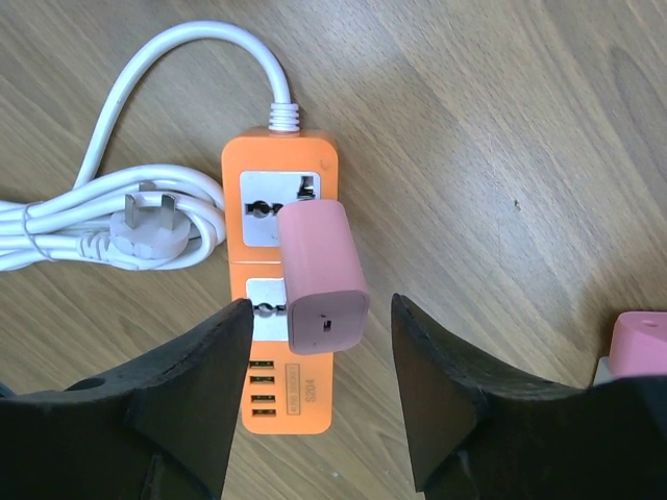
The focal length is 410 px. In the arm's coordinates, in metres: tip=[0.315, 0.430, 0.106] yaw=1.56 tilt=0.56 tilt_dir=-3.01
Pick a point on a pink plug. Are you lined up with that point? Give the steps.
Pink plug: pixel (325, 283)
Going straight down, the gripper lands at: (321, 306)
Error right in the picture ≈ 0.003 m
Error up in the picture ≈ 0.012 m
Picture right, in the arm's axes = (cos(yaw), sin(yaw)) = (cos(1.56), sin(1.56)) = (0.011, 1.000)
Picture up, in the arm's axes = (-sin(yaw), cos(yaw)) = (-1.000, 0.011)
Move = error right × picture right + error up × picture up = 0.003 × (0.011, 1.000) + 0.012 × (-1.000, 0.011) = (-0.012, 0.003) m
Goal = tip + move = (0.315, 0.430) + (-0.012, 0.003) = (0.303, 0.433) m
Length of the move = √((-0.012)² + 0.003²) = 0.012 m
Lined up (within 0.02 m)? 0.012 < 0.02, so yes
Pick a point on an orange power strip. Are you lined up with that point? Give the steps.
Orange power strip: pixel (272, 171)
Going straight down, the gripper lands at: (321, 306)
Error right in the picture ≈ -0.022 m
Error up in the picture ≈ 0.045 m
Picture right, in the arm's axes = (cos(yaw), sin(yaw)) = (cos(1.56), sin(1.56)) = (0.011, 1.000)
Picture up, in the arm's axes = (-sin(yaw), cos(yaw)) = (-1.000, 0.011)
Move = error right × picture right + error up × picture up = -0.022 × (0.011, 1.000) + 0.045 × (-1.000, 0.011) = (-0.045, -0.022) m
Goal = tip + move = (0.315, 0.430) + (-0.045, -0.022) = (0.270, 0.408) m
Length of the move = √((-0.045)² + (-0.022)²) = 0.050 m
Lined up (within 0.02 m)? 0.050 ≥ 0.02, so no
